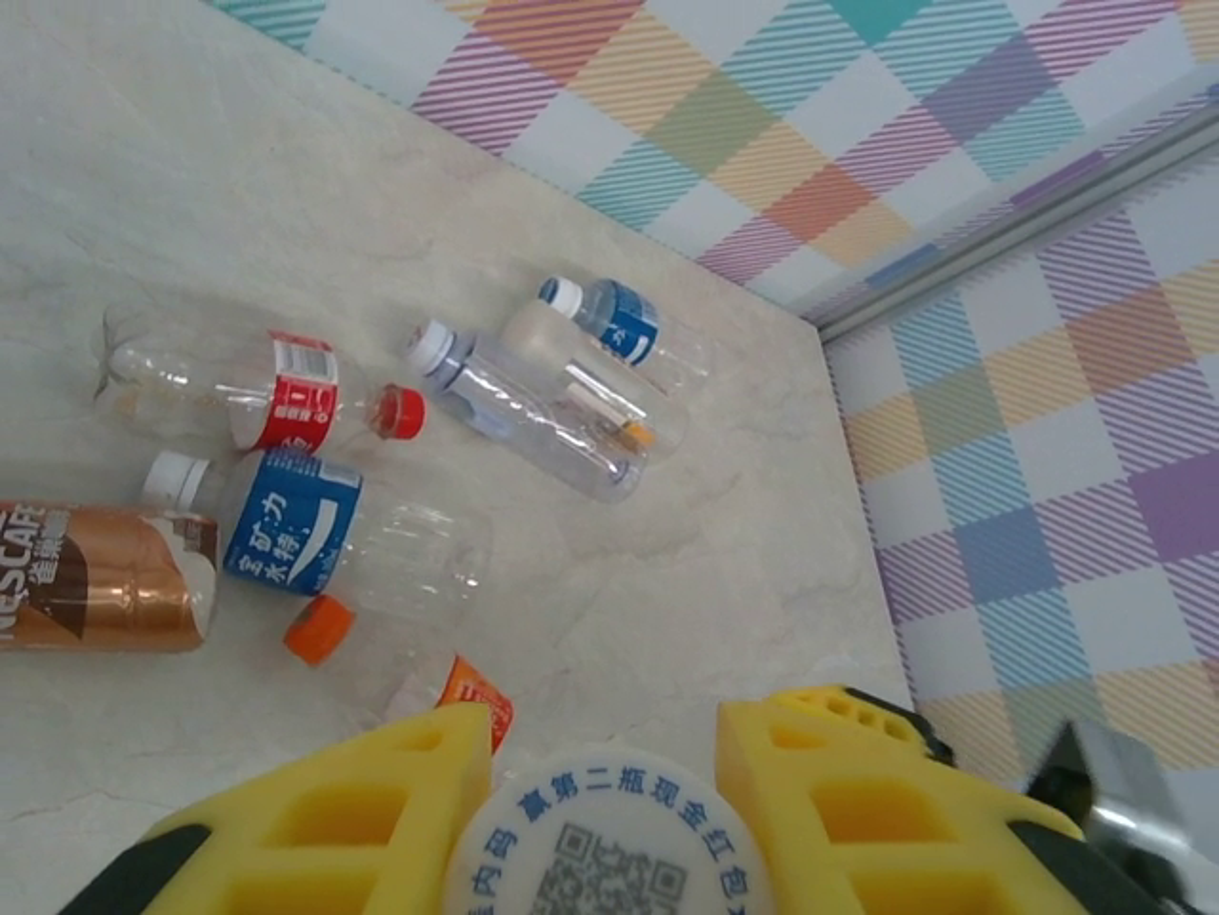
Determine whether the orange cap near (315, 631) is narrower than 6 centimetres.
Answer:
Yes
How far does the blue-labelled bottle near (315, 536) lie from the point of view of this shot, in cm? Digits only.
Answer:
34.0
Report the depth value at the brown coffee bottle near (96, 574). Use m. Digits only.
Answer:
0.274
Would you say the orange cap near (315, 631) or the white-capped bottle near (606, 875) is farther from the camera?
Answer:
orange cap
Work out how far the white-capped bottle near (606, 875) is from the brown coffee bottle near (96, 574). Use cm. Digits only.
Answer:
28.1
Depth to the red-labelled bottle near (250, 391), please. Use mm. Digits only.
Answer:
346
